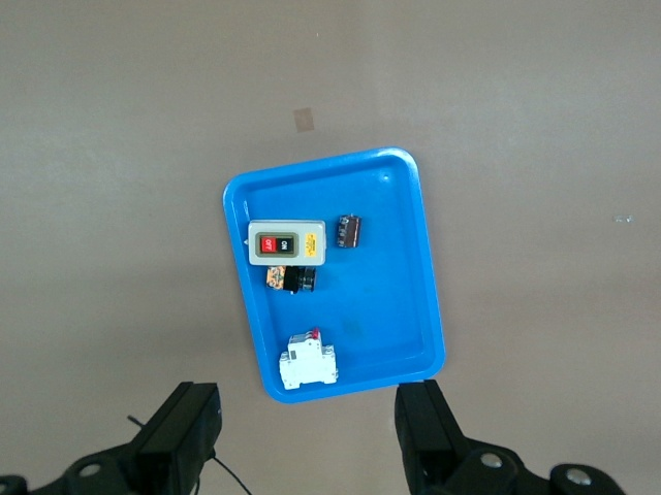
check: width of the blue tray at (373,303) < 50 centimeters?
Yes.
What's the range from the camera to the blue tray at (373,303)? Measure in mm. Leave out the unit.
585
